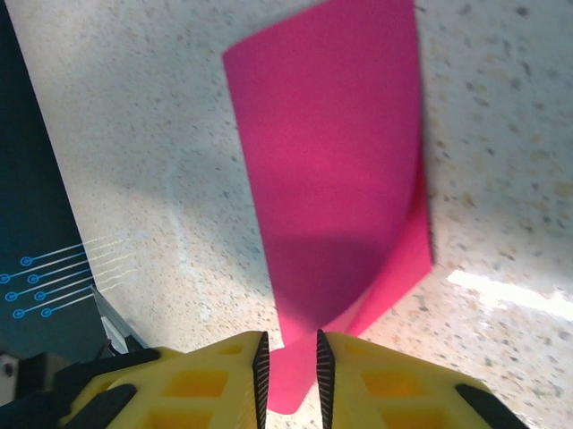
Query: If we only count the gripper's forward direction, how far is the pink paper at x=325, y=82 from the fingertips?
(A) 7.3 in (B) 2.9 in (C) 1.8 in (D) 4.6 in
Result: B
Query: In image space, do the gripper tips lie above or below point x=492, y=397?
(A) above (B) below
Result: A
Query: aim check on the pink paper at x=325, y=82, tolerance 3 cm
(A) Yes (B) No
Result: B
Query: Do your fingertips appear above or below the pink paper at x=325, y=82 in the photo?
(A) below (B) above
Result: A
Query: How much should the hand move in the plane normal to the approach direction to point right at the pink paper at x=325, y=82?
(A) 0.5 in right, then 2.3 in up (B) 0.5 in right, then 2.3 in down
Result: A
